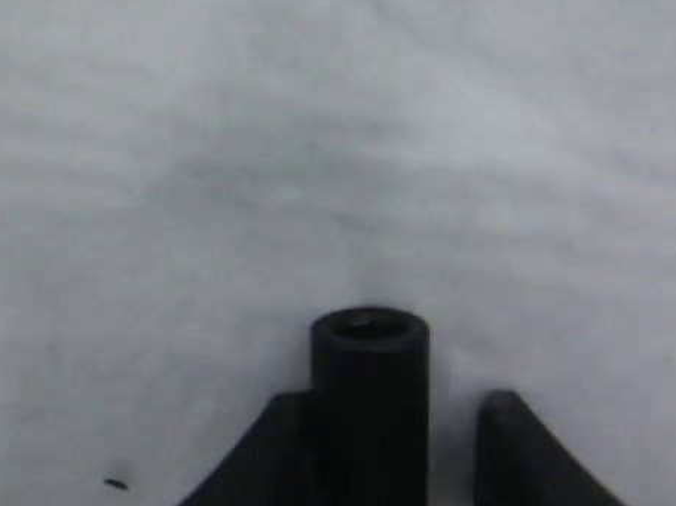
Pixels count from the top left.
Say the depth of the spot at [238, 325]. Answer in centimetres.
Approx. 12.1 cm.
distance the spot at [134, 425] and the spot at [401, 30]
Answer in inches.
Approx. 3.1 in.
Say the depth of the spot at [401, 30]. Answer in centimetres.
Approx. 10.5 cm.
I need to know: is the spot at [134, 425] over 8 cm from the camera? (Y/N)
Y.
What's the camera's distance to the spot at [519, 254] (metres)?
Approx. 0.114 m.
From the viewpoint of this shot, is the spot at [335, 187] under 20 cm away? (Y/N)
Y.
